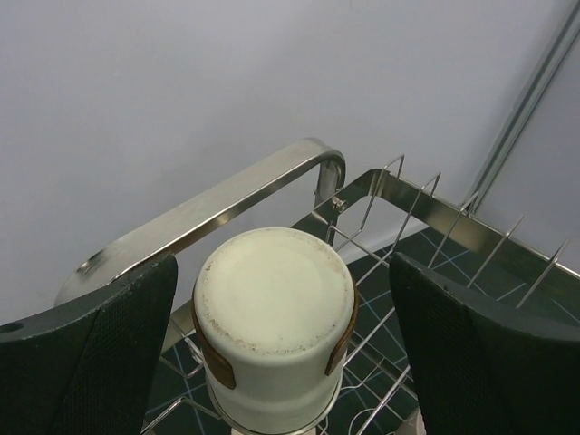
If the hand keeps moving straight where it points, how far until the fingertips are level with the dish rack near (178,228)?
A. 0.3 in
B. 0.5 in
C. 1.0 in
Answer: C. 1.0 in
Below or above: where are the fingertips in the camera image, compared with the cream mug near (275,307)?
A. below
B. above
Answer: B. above
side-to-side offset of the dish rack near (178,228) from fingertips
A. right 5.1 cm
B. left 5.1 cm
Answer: B. left 5.1 cm
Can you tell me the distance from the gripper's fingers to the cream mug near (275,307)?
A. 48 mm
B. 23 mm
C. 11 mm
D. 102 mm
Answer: B. 23 mm
